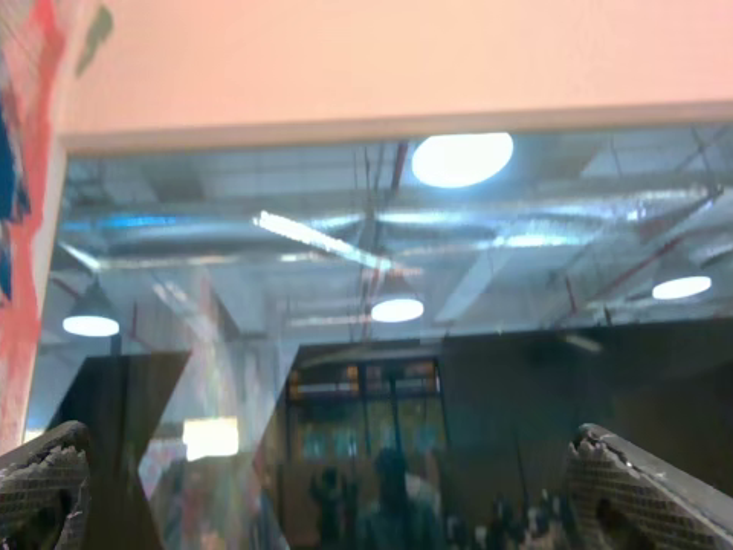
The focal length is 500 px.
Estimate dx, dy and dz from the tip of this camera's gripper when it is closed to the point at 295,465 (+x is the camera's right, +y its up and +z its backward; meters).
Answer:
(-0.122, -0.312, -0.799)

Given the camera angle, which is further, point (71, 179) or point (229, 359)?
point (71, 179)

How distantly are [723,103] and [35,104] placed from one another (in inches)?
59.79

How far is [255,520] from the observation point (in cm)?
85.6

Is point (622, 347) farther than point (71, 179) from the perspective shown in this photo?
No

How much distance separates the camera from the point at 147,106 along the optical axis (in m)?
1.117

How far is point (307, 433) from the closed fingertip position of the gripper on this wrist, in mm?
868

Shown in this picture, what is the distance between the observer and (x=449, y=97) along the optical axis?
115.6cm

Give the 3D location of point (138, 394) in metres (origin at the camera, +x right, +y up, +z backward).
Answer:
(-0.434, -0.228, -0.905)

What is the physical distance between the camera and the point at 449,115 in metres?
1.151

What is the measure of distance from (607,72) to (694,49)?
0.219 metres

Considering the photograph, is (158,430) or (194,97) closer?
(158,430)

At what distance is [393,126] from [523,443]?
730mm

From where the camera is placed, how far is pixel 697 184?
1531 millimetres

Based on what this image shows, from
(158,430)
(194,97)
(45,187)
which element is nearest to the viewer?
(158,430)

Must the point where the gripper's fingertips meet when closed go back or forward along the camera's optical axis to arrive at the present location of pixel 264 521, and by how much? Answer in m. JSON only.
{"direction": "forward", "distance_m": 0.762}

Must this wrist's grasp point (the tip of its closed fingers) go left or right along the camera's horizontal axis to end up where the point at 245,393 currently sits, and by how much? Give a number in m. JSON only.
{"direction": "left", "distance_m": 0.224}

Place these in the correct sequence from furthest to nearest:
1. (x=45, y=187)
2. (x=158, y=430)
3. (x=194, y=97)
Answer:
1. (x=194, y=97)
2. (x=45, y=187)
3. (x=158, y=430)

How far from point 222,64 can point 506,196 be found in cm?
87.5

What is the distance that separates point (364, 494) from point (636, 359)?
602 millimetres

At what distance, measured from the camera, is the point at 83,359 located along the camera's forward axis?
918 mm

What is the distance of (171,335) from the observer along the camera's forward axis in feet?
3.186

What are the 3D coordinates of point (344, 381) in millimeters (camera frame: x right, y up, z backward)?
(-45, -205, -957)

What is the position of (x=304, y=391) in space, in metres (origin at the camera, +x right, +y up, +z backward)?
(-0.120, -0.223, -0.942)

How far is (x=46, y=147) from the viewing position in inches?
39.54

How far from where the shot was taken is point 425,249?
1.430 m

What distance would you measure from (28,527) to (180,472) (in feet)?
2.941
